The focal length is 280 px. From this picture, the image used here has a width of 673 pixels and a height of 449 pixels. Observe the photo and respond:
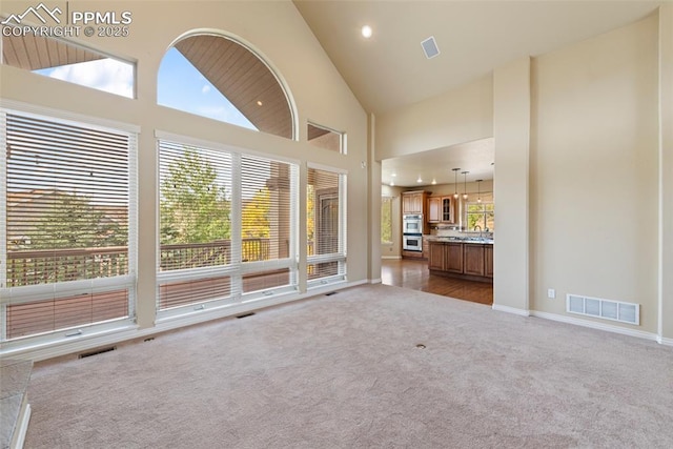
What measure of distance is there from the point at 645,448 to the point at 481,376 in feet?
3.03

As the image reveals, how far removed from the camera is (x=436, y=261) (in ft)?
23.9

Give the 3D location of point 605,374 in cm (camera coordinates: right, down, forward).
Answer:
(225, 126, 239)

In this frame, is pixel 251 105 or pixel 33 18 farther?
pixel 251 105

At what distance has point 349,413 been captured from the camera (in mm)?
1899

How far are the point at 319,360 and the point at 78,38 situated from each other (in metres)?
3.93

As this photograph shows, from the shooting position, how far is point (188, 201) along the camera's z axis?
360 centimetres

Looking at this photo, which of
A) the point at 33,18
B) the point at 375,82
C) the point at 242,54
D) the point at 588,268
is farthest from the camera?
the point at 375,82

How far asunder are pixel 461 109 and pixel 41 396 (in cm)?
593

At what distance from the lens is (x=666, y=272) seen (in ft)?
9.91

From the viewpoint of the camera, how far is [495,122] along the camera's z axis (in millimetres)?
4238

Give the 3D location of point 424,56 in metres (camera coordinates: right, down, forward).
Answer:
(1.39, -2.66, 4.51)

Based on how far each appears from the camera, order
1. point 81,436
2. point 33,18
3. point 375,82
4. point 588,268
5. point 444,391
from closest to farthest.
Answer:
point 81,436
point 444,391
point 33,18
point 588,268
point 375,82

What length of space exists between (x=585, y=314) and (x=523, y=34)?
370 cm

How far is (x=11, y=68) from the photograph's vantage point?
2516 mm

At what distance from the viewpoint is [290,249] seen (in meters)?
4.73

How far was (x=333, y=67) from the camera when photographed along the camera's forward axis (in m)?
5.34

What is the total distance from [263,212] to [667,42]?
5098 millimetres

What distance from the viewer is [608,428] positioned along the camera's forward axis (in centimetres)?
176

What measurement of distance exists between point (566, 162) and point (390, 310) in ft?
10.1

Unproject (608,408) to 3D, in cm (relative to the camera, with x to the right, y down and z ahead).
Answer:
(186, 126, 195)

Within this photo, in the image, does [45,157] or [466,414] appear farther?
[45,157]

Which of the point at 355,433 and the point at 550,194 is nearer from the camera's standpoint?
the point at 355,433
